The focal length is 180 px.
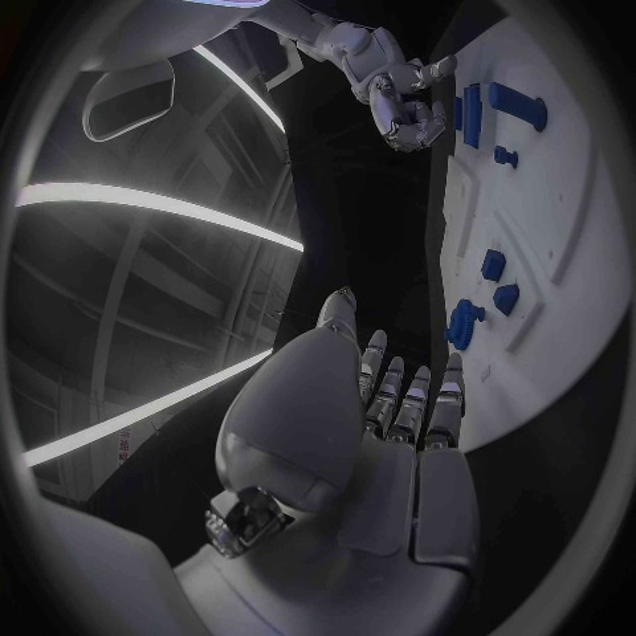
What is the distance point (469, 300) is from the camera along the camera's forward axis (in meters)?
0.20

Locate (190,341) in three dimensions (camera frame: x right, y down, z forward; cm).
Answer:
(-172.4, 23.8, 199.1)

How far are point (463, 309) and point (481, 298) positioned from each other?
0.03m

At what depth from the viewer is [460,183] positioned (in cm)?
20.1

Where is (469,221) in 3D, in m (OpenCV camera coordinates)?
(0.219, -0.114, 0.194)

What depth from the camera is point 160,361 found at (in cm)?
174.6

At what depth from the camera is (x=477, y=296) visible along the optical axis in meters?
0.18

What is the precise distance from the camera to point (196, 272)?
1921 millimetres

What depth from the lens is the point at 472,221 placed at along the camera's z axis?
0.628 ft

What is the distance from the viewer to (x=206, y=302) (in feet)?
6.89

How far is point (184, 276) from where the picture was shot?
179.0 cm

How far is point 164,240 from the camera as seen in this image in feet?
4.88

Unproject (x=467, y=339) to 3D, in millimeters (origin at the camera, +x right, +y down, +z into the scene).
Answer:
(195, 23, 191)
